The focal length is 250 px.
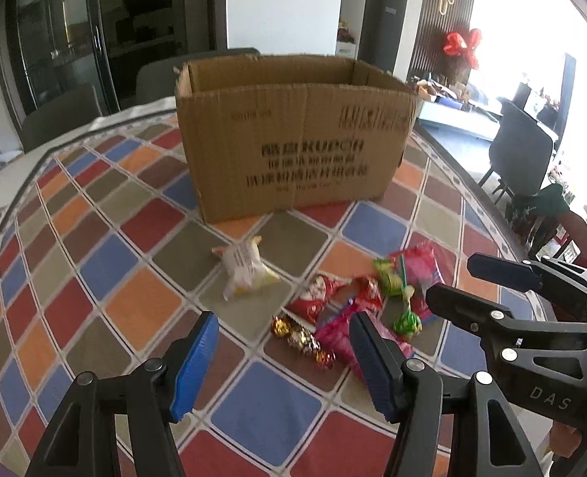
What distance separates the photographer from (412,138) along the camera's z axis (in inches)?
17.90

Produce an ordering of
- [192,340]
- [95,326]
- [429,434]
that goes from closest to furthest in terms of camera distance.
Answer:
[429,434]
[192,340]
[95,326]

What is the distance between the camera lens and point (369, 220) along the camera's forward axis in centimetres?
29.3

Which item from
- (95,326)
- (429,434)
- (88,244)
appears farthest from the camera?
(88,244)

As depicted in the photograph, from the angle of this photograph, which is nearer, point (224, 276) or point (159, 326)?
point (159, 326)

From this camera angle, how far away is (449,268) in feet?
0.845

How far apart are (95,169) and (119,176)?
88mm

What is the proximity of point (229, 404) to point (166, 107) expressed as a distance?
0.627 m

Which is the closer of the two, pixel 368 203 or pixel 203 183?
pixel 203 183

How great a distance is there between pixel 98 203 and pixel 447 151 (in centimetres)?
64.0

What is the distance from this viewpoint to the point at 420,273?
0.714ft

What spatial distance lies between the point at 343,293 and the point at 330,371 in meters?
0.075

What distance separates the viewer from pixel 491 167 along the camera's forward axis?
112.1cm

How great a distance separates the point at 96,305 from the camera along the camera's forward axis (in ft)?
0.646

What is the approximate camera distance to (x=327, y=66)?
284 mm

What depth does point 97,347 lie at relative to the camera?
0.170m

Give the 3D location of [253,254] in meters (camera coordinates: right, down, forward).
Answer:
(-0.035, 0.013, 0.217)

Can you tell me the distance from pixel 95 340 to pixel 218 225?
185 millimetres

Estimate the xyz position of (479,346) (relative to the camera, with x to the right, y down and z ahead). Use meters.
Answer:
(0.198, 0.110, 0.195)

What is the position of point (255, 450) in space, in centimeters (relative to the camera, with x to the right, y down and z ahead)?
(-2.7, 15.9, 13.9)

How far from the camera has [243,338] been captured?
0.197 m

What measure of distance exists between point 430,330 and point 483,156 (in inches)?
114.06

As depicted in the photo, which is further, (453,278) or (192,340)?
(453,278)
